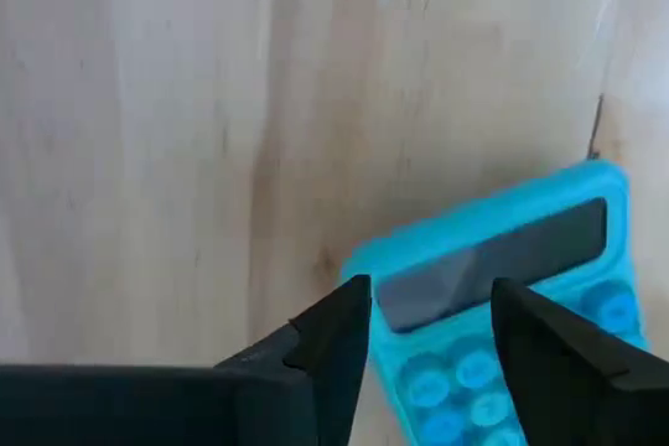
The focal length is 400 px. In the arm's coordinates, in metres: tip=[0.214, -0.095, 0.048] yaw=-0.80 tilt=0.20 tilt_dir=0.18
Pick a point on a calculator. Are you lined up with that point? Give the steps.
Calculator: at (538, 234)
Where the gripper would land: (416, 267)
Gap right in the image ≈ 0.043 m
Gap up in the image ≈ 0.010 m
Image right, in the arm's axes = (cos(yaw), sin(yaw)) = (cos(-0.80), sin(-0.80)) = (0.697, -0.717)
Image up, in the arm's axes = (-sin(yaw), cos(yaw)) = (0.717, 0.697)
Move = gap right · image right + gap up · image up = 0.043 · (0.697, -0.717) + 0.010 · (0.717, 0.697) = (0.037, -0.024) m
Goal = tip + move = (0.214, -0.095) + (0.037, -0.024) = (0.251, -0.119) m
Distance to move = √(0.037² + (-0.024)²) = 0.044 m
Lined up (within 0.02 m)? 0.044 ≥ 0.02, so no
